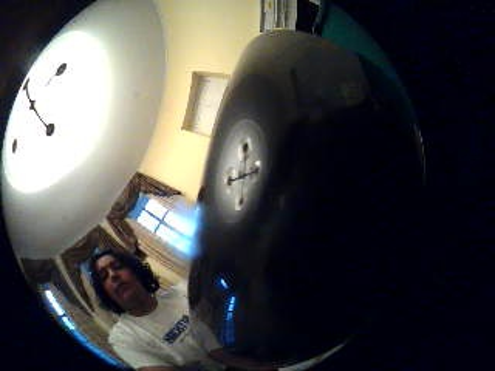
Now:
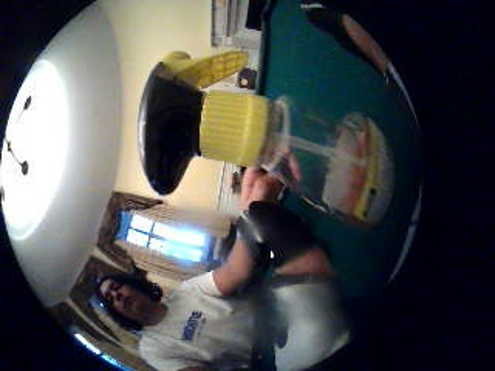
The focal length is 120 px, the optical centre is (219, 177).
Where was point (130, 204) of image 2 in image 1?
[150, 188]
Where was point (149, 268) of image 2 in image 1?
[150, 252]
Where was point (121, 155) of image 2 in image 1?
[153, 140]
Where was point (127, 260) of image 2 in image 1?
[132, 239]
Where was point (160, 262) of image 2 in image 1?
[162, 249]
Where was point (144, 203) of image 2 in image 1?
[164, 190]
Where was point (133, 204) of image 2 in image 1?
[153, 189]
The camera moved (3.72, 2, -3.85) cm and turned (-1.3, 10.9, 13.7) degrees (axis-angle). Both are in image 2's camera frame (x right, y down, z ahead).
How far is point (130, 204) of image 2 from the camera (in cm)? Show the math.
In image 1: (150, 188)
Lens distortion: too large to triangulate
Depth by eye ≈ 224.6 cm
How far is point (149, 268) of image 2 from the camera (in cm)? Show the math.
In image 1: (150, 252)
Lens distortion: too large to triangulate
Depth by eye ≈ 179.5 cm
